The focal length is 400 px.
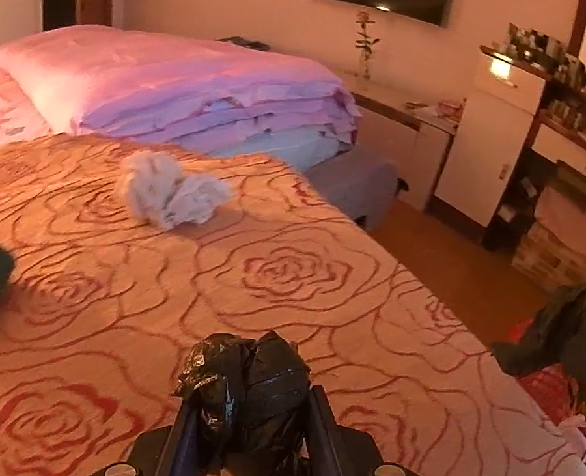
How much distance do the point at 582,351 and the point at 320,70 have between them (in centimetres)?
110.2

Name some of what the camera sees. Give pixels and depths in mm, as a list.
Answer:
- crumpled white tissue wad [174, 192]: 277 mm
- folded pink duvet [180, 84]: 780 mm
- small crumpled black plastic bag [252, 391]: 101 mm
- bed [56, 423]: 147 mm

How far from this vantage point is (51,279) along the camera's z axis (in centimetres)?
22.1

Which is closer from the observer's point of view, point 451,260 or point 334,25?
point 451,260

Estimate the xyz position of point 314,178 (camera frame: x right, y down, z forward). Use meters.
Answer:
(0.062, -0.167, 1.125)

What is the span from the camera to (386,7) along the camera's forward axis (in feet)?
6.020

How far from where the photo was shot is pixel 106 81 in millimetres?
720

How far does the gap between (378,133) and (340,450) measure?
1.794m

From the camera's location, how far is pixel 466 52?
5.586 ft

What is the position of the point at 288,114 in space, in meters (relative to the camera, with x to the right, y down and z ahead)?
(-0.008, -0.323, 1.013)

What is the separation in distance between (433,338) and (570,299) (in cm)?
11.3

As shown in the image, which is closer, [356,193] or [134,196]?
[134,196]

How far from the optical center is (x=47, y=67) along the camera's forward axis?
884 mm

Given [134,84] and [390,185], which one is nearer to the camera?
[134,84]

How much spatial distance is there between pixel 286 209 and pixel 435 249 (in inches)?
50.86

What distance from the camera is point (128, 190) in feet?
0.863

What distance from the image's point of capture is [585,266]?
51.72 inches

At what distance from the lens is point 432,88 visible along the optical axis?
1.901 m
